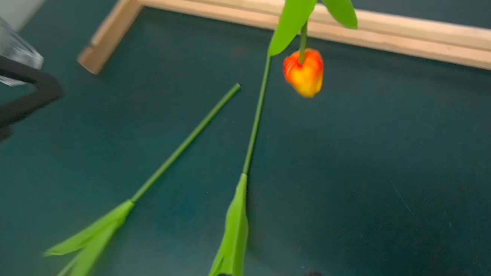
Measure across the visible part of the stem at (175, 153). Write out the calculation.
True size ≈ 19.0 cm
Opposite edges: (131, 201), (239, 84)
Size in pixels = √((239 − 131)² + (201 − 84)²) = 159 px
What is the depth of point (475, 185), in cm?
24.7
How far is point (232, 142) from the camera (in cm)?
30.8
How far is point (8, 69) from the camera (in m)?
0.144
